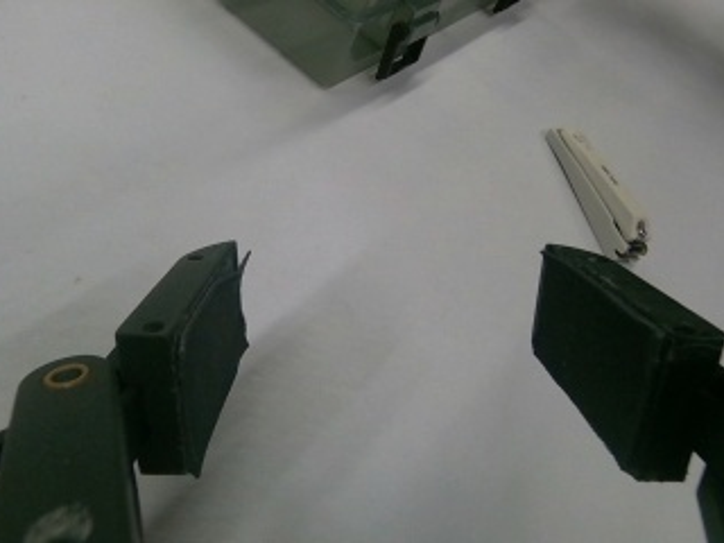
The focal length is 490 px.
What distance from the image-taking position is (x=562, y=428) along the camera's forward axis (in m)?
0.150

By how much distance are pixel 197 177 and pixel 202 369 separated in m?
0.094

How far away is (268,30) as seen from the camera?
0.192 meters

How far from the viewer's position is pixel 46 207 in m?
0.128

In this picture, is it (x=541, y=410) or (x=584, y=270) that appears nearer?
(x=584, y=270)

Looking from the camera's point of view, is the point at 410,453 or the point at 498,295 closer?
the point at 410,453

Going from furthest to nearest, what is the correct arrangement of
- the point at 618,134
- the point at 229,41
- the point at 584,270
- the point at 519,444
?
1. the point at 618,134
2. the point at 229,41
3. the point at 519,444
4. the point at 584,270

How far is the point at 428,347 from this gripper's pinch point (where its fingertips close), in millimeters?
42

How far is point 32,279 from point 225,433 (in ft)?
0.202

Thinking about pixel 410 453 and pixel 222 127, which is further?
pixel 222 127

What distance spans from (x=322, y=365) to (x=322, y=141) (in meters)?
0.086

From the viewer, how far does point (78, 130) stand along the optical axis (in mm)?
144

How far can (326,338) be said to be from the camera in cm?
13.8

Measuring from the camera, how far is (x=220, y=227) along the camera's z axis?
14.4 cm

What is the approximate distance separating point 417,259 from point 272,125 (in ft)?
0.229

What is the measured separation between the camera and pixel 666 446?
0.074 meters

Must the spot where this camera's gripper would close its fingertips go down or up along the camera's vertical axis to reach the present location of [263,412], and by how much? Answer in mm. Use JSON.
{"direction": "down", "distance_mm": 29}

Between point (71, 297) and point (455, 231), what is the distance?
0.124m

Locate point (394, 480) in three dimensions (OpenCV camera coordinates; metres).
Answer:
(0.008, 0.053, 0.124)

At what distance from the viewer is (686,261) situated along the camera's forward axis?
21.8cm

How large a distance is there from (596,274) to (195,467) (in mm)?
72

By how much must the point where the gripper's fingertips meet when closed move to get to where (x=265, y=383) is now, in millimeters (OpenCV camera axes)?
(-30, 22, 12)

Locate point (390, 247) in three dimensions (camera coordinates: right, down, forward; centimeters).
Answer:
(0.9, -0.8, 16.3)

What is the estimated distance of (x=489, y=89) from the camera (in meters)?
0.236

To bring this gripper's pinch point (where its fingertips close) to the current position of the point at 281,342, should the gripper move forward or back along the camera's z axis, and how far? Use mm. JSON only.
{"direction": "forward", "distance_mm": 20}

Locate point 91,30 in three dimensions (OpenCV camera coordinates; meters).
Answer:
(-0.095, -0.085, 0.167)

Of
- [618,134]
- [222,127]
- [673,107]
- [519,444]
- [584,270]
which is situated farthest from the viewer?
[673,107]
